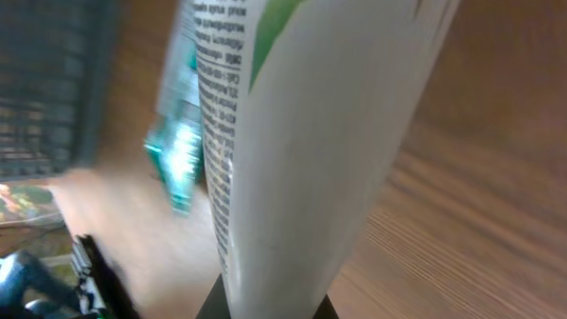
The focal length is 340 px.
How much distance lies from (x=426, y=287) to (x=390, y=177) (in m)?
0.121

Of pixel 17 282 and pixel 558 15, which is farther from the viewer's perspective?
pixel 17 282

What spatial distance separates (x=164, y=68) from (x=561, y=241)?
387mm

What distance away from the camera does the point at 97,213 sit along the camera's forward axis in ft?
1.793

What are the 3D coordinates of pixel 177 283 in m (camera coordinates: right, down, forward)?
(-0.116, 0.136, 0.365)

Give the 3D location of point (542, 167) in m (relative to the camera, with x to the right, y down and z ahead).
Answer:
(0.115, 0.004, 0.158)

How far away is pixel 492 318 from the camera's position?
6.59 inches

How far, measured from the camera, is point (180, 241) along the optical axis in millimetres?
363

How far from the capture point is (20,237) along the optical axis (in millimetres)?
2129

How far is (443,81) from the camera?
0.188 meters

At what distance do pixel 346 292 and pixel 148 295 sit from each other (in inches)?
11.68

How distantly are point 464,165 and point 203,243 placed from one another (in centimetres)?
24.3

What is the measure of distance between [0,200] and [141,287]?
8.162 ft

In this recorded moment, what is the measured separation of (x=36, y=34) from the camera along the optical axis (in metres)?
0.462

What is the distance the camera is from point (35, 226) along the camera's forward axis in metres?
2.242

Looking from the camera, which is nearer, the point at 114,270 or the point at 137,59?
the point at 137,59

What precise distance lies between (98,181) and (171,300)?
0.915ft

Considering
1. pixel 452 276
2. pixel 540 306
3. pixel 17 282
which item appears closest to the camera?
pixel 540 306

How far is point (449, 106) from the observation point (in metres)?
0.186

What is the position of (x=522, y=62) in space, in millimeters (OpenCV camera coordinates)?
(110, -45, 165)

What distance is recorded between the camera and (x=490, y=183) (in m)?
0.171

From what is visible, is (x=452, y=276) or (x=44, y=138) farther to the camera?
(x=44, y=138)

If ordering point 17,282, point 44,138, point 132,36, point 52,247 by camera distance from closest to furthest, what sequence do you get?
point 17,282
point 132,36
point 44,138
point 52,247
